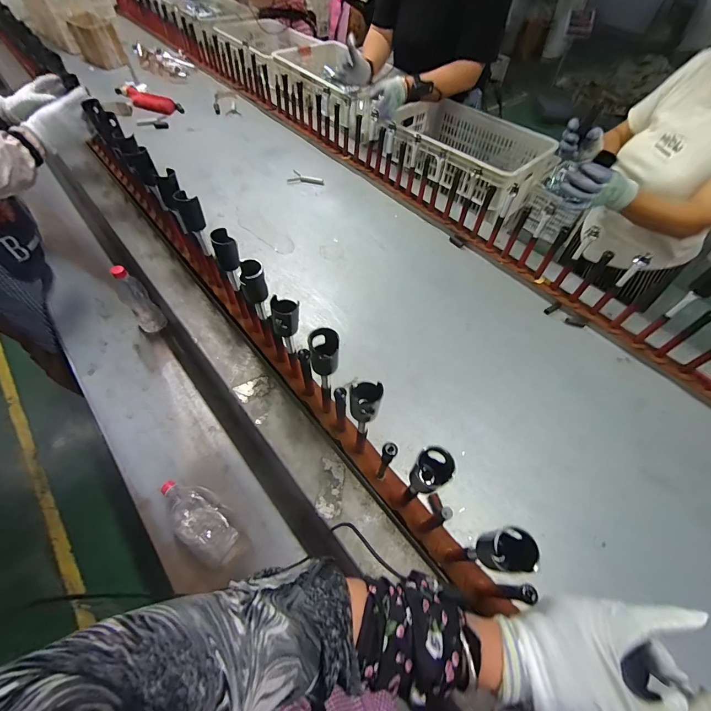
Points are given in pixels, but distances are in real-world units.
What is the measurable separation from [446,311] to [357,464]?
46.2 cm

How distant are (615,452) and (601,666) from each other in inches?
19.04

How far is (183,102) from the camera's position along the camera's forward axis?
157.7cm

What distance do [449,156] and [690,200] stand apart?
611 millimetres

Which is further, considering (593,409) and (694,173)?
(694,173)

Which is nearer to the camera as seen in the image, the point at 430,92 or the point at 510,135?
the point at 430,92

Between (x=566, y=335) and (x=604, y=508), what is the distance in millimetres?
392

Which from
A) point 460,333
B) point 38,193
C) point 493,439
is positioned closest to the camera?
point 493,439

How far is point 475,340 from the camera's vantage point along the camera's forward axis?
0.831 m

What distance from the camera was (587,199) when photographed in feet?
2.496

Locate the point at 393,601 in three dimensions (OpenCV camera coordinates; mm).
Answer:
(37, 239, 332)

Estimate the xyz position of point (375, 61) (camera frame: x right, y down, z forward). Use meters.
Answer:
(0.081, -1.184, 1.370)

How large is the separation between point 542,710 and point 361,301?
2.423 feet

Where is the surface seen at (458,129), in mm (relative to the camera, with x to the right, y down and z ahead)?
(446, -981, 1474)

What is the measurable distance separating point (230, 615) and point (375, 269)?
840 millimetres

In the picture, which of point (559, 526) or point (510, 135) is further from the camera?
point (510, 135)

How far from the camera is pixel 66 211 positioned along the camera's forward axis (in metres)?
1.343

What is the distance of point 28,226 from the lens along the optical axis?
1049 millimetres

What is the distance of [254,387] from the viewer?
71.3cm

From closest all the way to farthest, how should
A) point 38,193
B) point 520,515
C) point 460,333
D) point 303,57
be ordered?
point 520,515 → point 460,333 → point 38,193 → point 303,57

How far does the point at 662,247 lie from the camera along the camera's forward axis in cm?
100.4

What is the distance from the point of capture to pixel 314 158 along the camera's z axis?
4.224 ft

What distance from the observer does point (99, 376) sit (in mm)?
974
